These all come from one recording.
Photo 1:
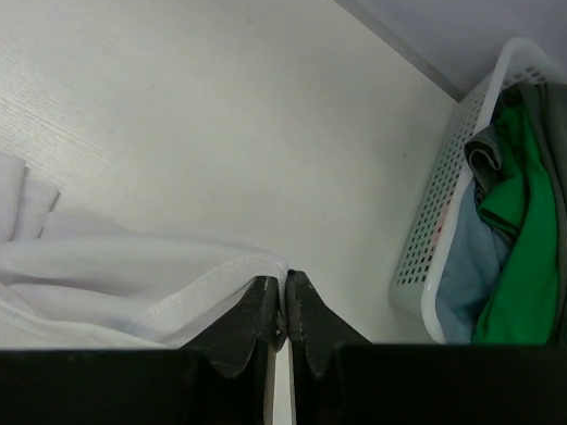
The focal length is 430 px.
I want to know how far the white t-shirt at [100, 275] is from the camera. Roughly 35.0 centimeters.
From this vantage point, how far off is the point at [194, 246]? Roughly 39.1 centimeters.
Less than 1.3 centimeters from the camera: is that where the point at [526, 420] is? No.
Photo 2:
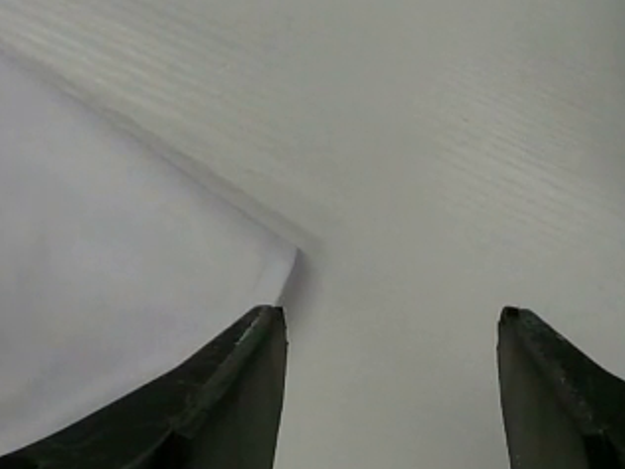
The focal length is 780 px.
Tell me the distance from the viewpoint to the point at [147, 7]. Roughly 28.7 centimeters.
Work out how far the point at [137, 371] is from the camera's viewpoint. Roughly 31.0 centimeters.
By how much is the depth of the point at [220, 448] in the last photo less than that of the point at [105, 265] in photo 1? 25.1 centimeters.
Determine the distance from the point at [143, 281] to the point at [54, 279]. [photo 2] Roughly 3.3 centimeters.
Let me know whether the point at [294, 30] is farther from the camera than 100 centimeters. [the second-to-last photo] No.
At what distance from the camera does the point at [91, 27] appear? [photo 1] Roughly 38.7 centimeters.
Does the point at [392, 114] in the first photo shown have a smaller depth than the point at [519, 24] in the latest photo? No.
